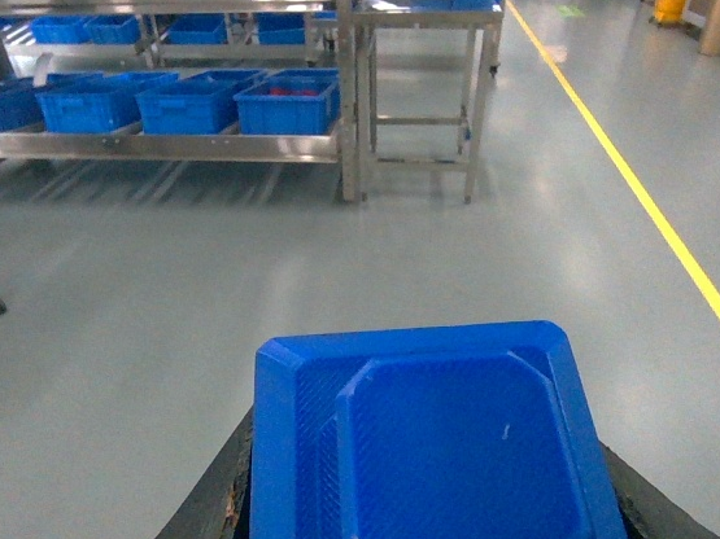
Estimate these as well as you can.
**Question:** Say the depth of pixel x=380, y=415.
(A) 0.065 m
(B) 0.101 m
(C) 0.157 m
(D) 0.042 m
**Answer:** A

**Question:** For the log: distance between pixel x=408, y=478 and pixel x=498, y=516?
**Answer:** 0.012 m

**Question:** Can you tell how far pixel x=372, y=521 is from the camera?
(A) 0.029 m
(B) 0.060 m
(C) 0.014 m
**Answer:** B

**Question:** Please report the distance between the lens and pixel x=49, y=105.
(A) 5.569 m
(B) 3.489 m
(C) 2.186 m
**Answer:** C

